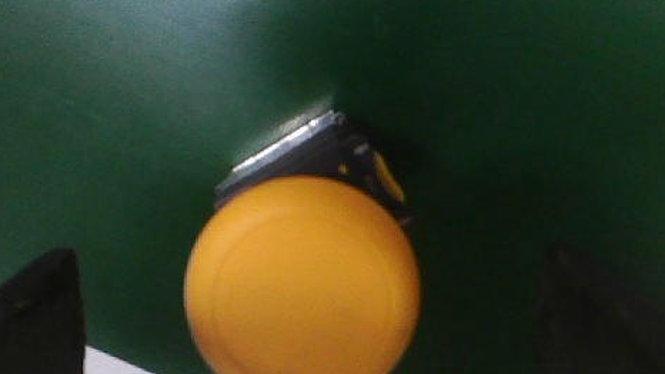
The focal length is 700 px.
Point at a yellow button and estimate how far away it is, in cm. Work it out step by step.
Position in the image: (304, 280)
Edge pixels: (184, 292), (418, 292)
Span in the image = 418 - 184 = 234 px
Physical span ≈ 3.9 cm
Distance from the camera = focal length × physical span / span in the image = 700 × 3.9 / 234 = 11.7 cm
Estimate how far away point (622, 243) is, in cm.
18.5
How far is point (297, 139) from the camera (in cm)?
17.8
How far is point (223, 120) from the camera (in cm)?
18.1
